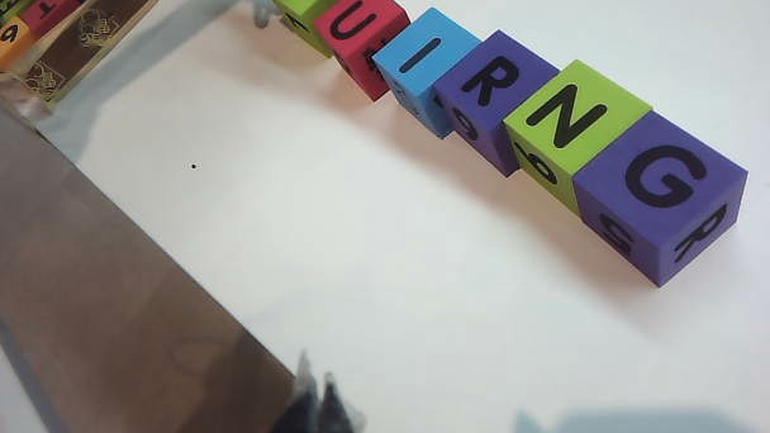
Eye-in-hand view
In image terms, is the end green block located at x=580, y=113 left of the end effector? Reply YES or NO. NO.
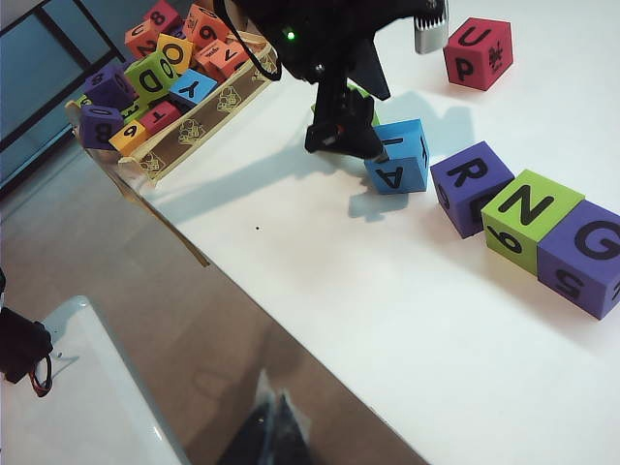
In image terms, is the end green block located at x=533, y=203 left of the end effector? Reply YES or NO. NO.
